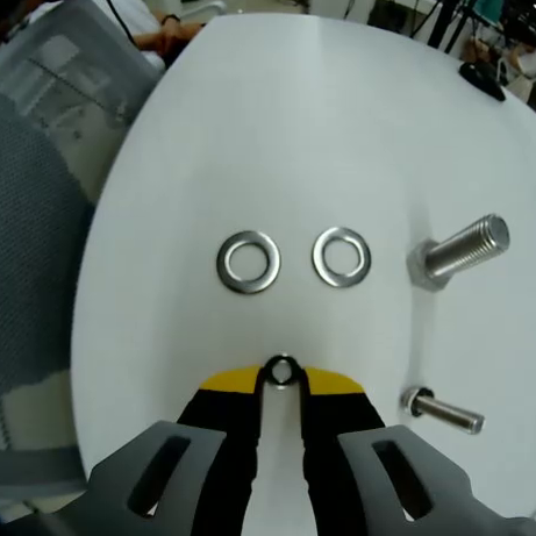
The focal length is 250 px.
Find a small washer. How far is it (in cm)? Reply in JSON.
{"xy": [244, 238], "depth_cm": 14.1}
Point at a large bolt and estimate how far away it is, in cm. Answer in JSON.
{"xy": [433, 263], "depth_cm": 11.8}
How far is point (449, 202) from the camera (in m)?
0.15
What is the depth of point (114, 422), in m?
0.11
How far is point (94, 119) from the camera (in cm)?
18.4
